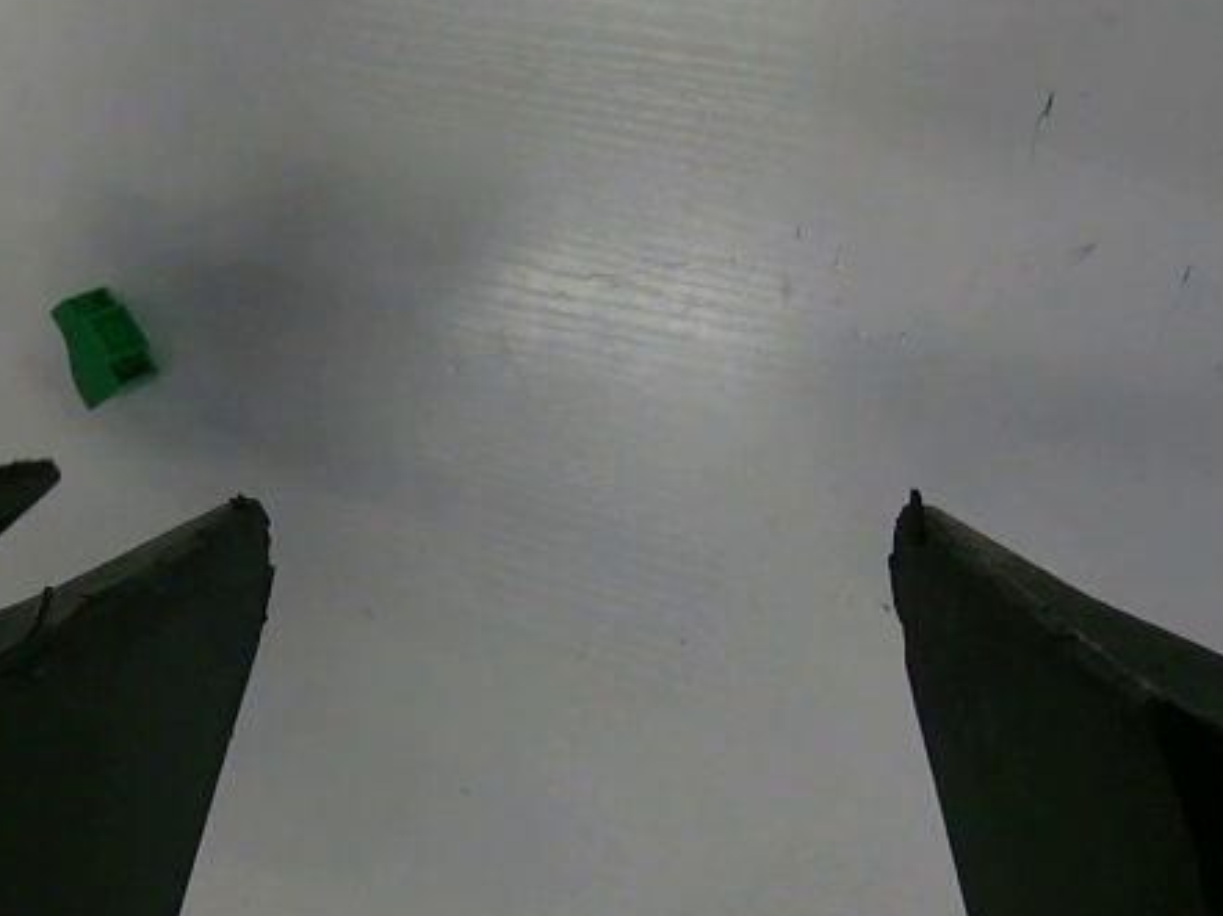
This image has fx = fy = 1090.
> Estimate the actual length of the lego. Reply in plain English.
Looks like 3.3cm.
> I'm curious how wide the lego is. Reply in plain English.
About 2.2cm, judging by the image.
